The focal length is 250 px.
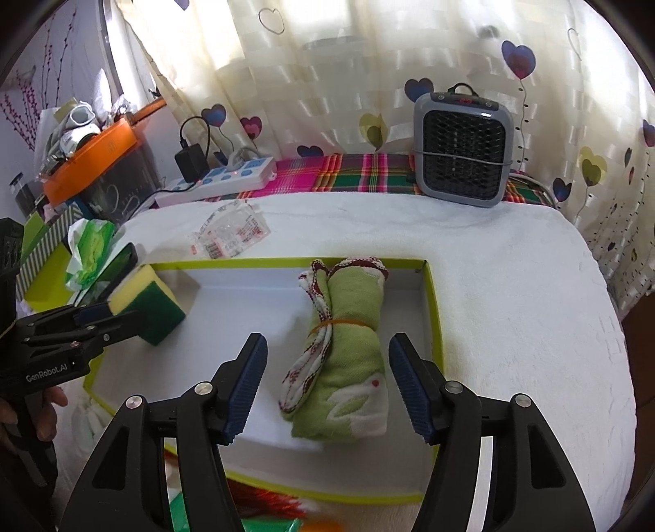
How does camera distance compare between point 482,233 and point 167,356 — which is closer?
point 167,356

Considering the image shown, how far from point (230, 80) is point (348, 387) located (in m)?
0.47

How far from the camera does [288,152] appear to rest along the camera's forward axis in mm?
419

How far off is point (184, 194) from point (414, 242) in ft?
1.28

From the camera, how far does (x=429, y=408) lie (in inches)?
2.63

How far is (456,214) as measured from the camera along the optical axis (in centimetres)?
24.9

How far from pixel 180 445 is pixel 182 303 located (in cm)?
19.2

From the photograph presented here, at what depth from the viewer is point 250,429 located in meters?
0.13

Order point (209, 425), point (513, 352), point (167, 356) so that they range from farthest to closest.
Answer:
point (167, 356) → point (513, 352) → point (209, 425)

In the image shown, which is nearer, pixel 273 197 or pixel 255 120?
pixel 273 197

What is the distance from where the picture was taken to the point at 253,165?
38.5cm

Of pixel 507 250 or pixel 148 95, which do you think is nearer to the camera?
pixel 507 250

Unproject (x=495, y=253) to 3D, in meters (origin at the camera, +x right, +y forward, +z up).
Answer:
(0.158, 0.197, 0.019)

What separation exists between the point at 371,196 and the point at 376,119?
0.16m

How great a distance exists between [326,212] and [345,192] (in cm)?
5.1

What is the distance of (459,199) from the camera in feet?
0.84

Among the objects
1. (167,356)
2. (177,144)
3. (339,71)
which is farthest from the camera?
(177,144)

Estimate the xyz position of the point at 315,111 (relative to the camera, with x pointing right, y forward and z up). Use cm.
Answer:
(-1.7, 34.4, 26.2)

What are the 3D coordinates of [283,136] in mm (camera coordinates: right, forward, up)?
(-75, 393, 242)

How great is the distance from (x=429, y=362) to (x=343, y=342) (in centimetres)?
4.7

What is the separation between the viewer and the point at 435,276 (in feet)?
0.64

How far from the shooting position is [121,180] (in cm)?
40.6

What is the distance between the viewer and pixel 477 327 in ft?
0.52
